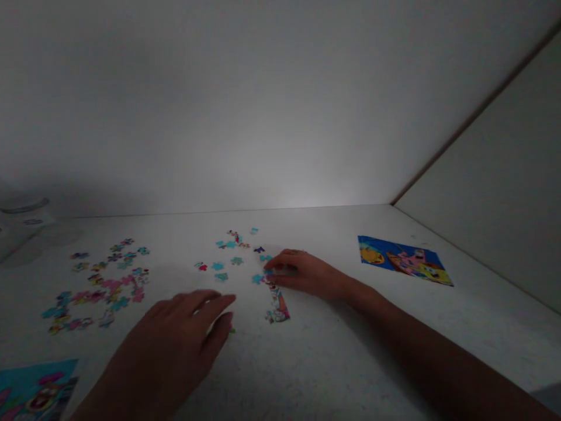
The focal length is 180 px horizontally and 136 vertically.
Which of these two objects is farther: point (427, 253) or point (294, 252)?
point (427, 253)

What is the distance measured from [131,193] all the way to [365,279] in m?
0.526

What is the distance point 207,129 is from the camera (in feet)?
1.232

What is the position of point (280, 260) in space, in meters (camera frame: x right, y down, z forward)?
(-0.002, 0.113, 0.311)

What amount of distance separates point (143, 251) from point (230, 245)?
0.552ft

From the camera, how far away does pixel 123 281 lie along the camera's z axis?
0.265 m

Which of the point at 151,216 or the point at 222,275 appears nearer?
the point at 222,275

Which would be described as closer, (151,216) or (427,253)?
(151,216)

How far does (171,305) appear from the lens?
0.584 ft

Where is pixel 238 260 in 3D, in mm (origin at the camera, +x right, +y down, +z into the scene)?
(-81, 126, 341)

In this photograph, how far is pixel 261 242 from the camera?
391 mm

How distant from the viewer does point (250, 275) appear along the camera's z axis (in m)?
0.317

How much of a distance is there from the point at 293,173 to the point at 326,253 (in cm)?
25.1

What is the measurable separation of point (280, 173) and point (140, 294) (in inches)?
15.95

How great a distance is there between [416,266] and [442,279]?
1.72 inches

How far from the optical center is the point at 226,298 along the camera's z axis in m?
0.218

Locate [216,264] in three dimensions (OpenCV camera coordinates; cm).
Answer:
(-11.9, 13.3, 32.7)

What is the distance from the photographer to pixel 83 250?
300 millimetres

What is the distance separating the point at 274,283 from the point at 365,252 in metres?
0.220

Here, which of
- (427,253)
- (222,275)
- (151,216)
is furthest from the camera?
(427,253)

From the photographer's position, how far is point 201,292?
0.207 meters

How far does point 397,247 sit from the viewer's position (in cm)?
44.9

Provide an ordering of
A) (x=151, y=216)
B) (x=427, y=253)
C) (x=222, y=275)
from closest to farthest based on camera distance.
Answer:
1. (x=222, y=275)
2. (x=151, y=216)
3. (x=427, y=253)
